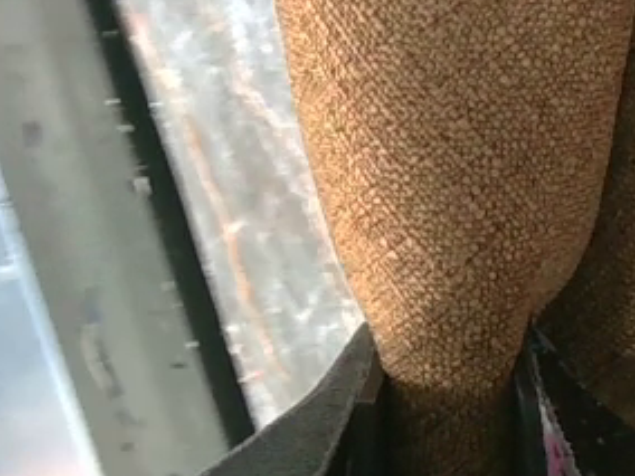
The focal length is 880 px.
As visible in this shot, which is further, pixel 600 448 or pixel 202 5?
pixel 202 5

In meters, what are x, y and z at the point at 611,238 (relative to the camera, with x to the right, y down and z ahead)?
(0.042, 0.000, 0.122)

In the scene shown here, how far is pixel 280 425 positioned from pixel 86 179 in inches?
7.94

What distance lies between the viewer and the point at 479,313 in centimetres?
11.2

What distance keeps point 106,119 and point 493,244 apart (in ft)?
0.594

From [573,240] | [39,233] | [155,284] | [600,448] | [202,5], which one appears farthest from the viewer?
[39,233]

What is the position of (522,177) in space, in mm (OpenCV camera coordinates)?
(26, -8, 107)

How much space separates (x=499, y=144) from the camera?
0.346 feet

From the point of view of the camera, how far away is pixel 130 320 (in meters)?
0.292

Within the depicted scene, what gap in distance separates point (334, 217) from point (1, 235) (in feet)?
0.930

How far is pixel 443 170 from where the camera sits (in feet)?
0.351

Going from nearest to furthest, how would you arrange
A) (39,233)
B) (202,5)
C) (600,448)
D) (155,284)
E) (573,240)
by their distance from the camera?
(600,448)
(573,240)
(202,5)
(155,284)
(39,233)

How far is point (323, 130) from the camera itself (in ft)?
0.380

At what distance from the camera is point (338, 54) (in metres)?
0.109

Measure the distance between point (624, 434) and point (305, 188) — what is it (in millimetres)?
112

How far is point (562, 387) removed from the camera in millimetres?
110

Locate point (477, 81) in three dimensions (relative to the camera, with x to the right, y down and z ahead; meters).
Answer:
(0.019, -0.019, 0.103)

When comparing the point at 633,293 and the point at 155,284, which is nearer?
the point at 633,293

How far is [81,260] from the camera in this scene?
1.016 feet

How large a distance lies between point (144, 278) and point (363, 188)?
0.173m

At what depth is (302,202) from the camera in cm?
19.6

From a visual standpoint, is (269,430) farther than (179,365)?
No

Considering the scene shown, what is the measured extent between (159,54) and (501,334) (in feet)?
0.478
